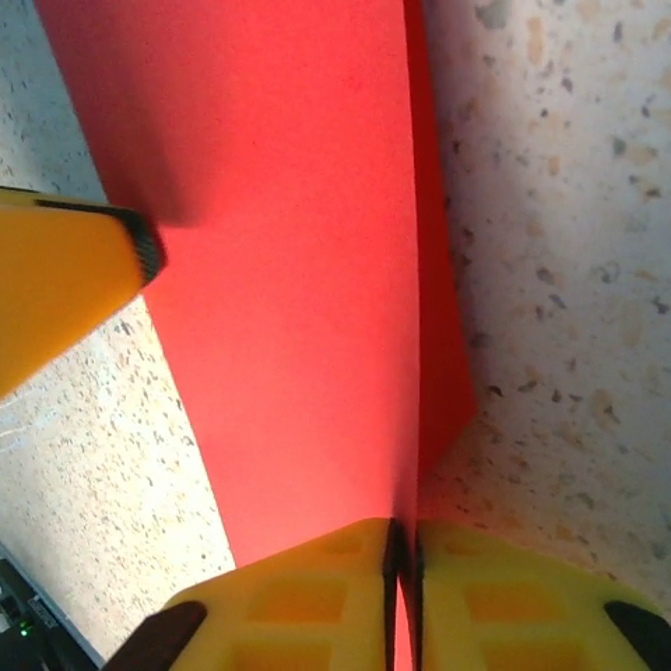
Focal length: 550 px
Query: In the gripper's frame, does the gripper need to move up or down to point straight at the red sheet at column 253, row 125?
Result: up
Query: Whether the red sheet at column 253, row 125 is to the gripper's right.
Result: no
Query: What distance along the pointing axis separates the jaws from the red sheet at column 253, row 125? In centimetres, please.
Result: 3.1
